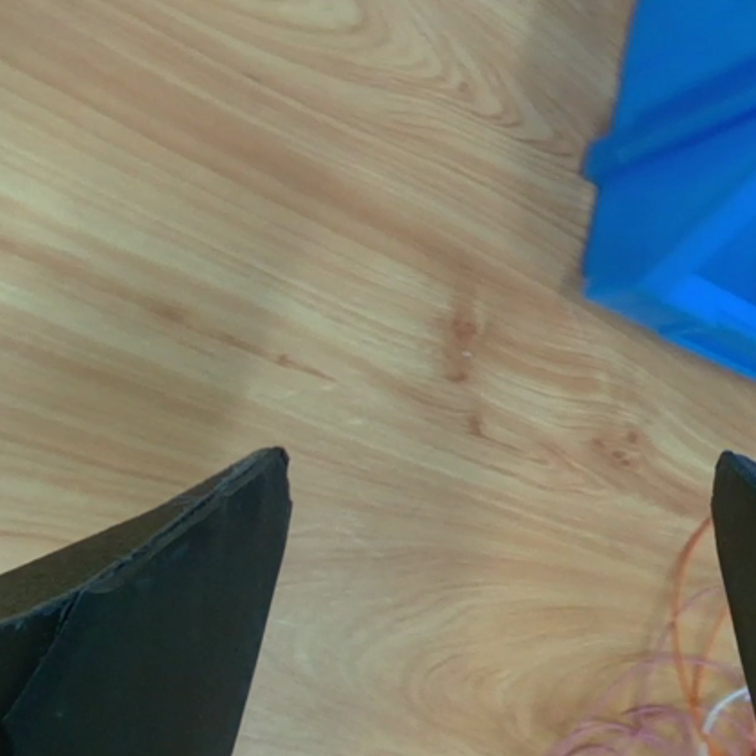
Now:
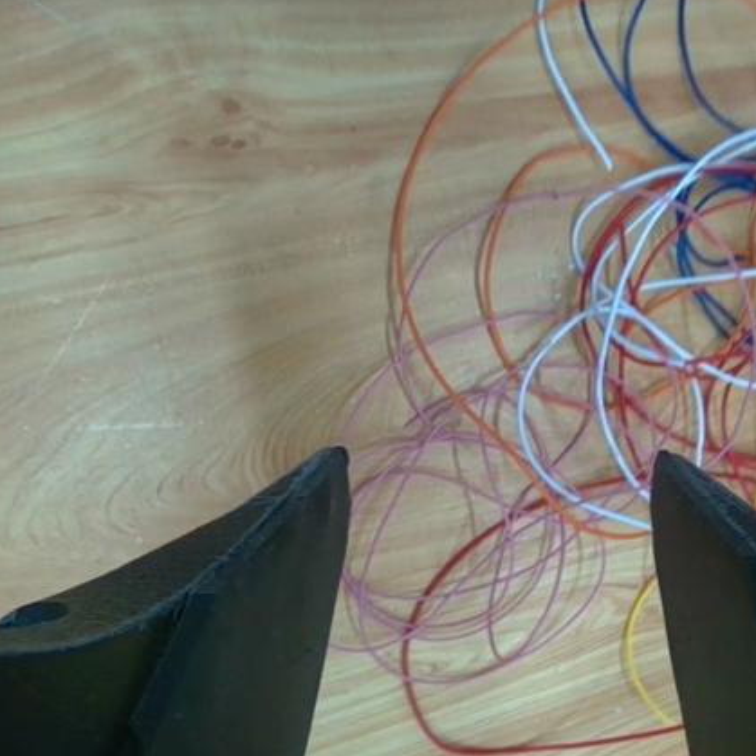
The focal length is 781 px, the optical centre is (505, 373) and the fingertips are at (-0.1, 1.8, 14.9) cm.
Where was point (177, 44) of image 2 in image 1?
[625, 384]
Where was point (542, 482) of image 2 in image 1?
out of view
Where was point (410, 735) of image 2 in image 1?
out of view
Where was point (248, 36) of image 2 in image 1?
[659, 402]
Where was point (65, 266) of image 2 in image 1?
[503, 482]
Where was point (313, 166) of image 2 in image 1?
[654, 500]
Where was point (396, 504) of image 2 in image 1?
out of view
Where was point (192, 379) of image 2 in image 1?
[526, 604]
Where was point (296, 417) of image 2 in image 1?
[568, 670]
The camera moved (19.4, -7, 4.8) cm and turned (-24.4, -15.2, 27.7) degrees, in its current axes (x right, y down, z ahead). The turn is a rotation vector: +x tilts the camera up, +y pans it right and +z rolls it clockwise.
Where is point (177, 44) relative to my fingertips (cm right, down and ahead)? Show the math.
In image 1: (625, 384)
Lens distortion: small
Corrected for the turn = (625, 384) rotated by (24.4, 15.2, -27.7) degrees = (772, -99)
Disparity in x = 772 − 177 = 595 px
Pixels from centre = 772 − 505 = 267 px
Depth = (focal length × move right − pixels from centre × move ahead) ÷ disparity = (781 × 19.4 − 267 × 4.8) ÷ 595 = (15151.4 − 1281.6) ÷ 595 = 13869.8 ÷ 595 = 23.3 cm
Right of the camera ≈ -9.9 cm
Down from the camera ≈ -10.0 cm
From the fingertips = (right, down, depth) − fingertips = (-9.9, -10.0, 23.3) − (-0.1, 1.8, 14.9) = (-9.8, -11.8, 8.4) cm
Would the fingertips close on that exact spot? no
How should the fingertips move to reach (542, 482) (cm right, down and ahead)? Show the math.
In image 1: out of view, so can't triangulate
Depth by eye ≈ 28.4 cm
Right of the camera = (x − centre x) × depth ÷ focal length = (542 − 505) × 28.4 ÷ 781 = 1.3 cm
Down from the camera = (y − centre y) × depth ÷ focal length = (482 − 373) × 28.4 ÷ 781 = 4.0 cm
From the fingertips = (right, down, depth) − fingertips = (1.3, 4.0, 28.4) − (-0.1, 1.8, 14.9) = (1.4, 2.2, 13.5) cm
Would the fingertips close on that exact spot? no
